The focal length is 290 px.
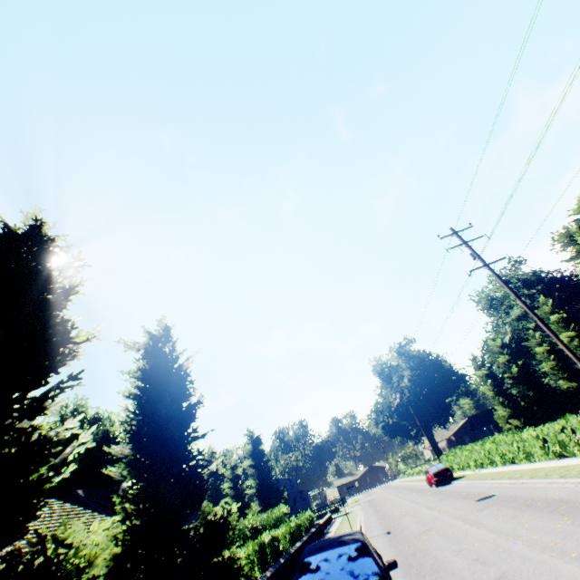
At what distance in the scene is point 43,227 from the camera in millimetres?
7758

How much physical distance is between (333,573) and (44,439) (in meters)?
5.70

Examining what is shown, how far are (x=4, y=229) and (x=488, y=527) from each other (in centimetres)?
1658

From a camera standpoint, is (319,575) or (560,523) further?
(560,523)

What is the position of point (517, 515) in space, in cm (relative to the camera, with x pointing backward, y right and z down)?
(-978, 769, 760)

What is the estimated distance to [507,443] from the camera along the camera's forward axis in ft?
68.0

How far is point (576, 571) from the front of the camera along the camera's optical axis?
5.29 metres

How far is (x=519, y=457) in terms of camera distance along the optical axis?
20281mm

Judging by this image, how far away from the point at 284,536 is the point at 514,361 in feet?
133

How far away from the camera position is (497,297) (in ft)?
200

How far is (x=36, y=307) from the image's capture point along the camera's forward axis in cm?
648

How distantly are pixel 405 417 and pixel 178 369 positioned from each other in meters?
56.0

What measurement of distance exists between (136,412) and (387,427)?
60.0 metres

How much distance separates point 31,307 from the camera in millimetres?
6418

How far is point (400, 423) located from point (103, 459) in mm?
55859

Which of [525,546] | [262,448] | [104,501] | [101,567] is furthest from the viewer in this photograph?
[262,448]

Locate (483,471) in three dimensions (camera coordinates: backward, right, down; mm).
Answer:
(-24078, 16065, 15086)

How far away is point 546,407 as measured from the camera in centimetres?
3956

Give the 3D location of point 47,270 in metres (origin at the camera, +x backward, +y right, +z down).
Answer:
(-6.79, -5.68, -0.46)

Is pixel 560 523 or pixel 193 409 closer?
pixel 560 523

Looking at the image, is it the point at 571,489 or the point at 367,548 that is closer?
the point at 367,548

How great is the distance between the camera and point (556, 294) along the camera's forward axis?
5312 centimetres

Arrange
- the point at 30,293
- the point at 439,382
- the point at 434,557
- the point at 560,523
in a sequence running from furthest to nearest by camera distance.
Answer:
the point at 439,382 → the point at 434,557 → the point at 560,523 → the point at 30,293
